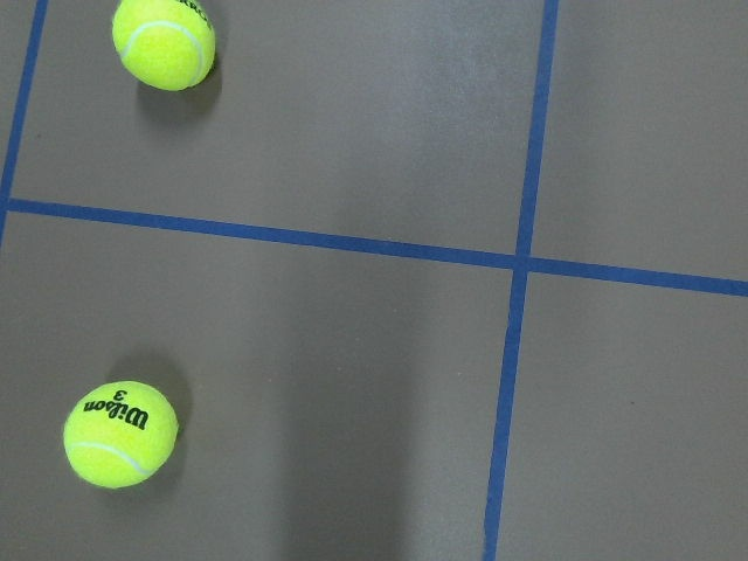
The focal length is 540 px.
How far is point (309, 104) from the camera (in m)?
0.40
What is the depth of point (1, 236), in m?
0.42
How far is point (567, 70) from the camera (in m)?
0.38
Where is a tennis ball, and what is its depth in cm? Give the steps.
Pixel: (120, 429)
Edge pixels: (83, 397), (156, 470)
Size in the image = √((156 - 83)² + (470 - 397)²) = 103 px
Real size ≈ 6.7 cm
Depth = focal length × real size / size in the image = 540 × 6.7 / 103 = 35.1 cm
